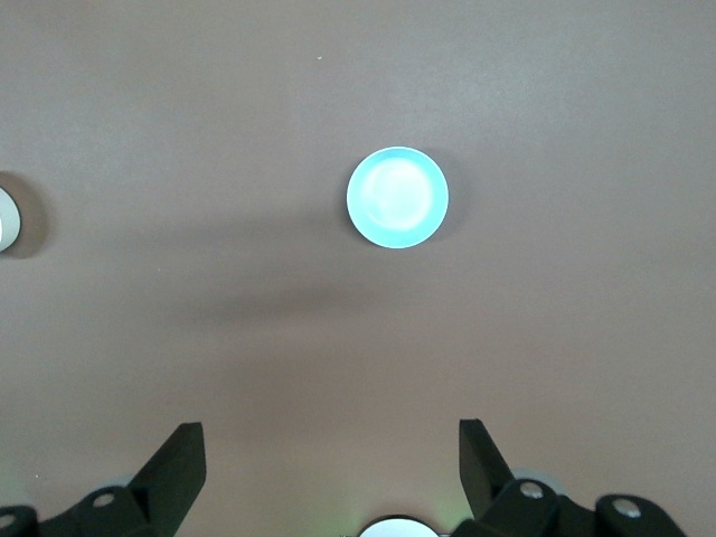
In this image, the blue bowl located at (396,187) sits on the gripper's right.
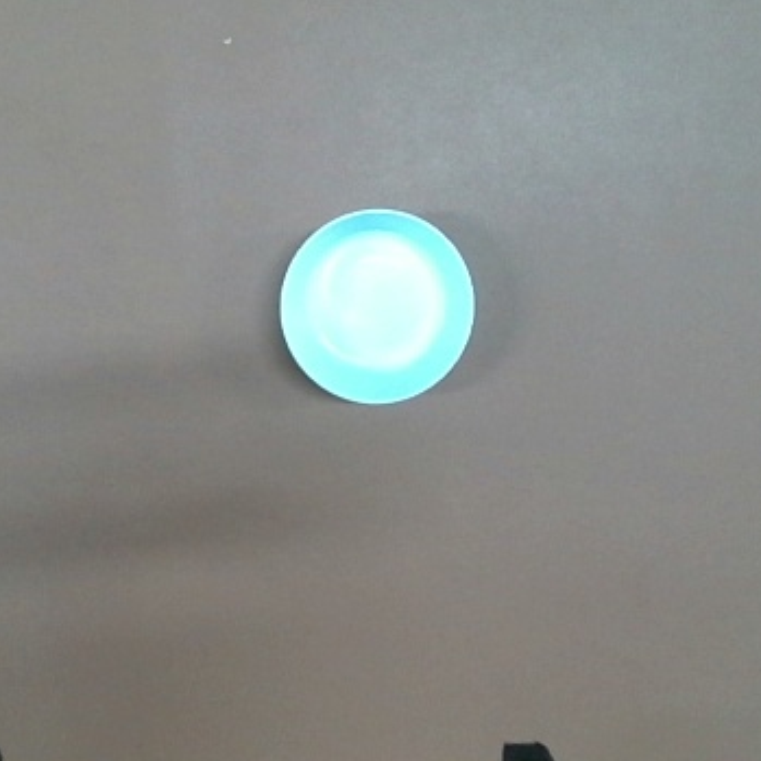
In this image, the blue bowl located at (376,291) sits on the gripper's right.
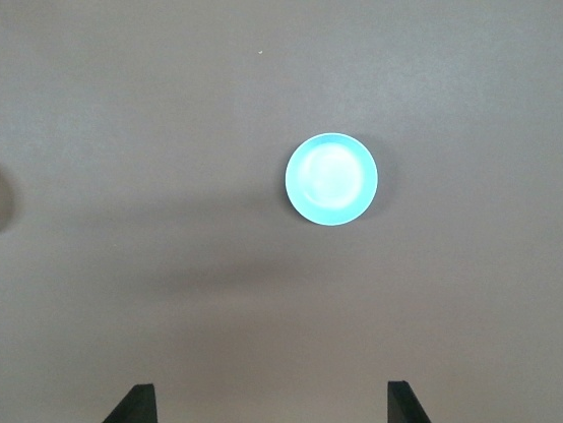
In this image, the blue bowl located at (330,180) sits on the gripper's right.
